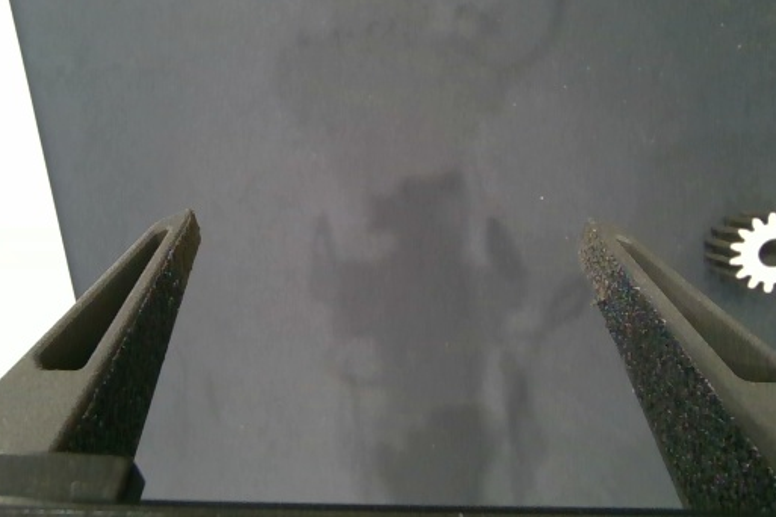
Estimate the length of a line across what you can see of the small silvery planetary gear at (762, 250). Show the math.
True size ≈ 4.1 cm
Endpoints: (759, 215), (766, 291)
Size in the image = √((766 − 759)² + (291 − 215)²) = 76 px
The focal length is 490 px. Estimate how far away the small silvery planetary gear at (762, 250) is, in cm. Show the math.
Distance from the camera = focal length × true size / size in the image = 490 × 4.1 / 76 = 26.4 cm
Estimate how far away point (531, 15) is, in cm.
28.1
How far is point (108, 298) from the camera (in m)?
0.09
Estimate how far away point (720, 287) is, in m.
0.29
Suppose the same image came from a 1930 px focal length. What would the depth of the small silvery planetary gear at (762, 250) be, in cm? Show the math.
Distance from the camera = focal length × true size / size in the image = 1930 × 4.1 / 76 = 104.1 cm
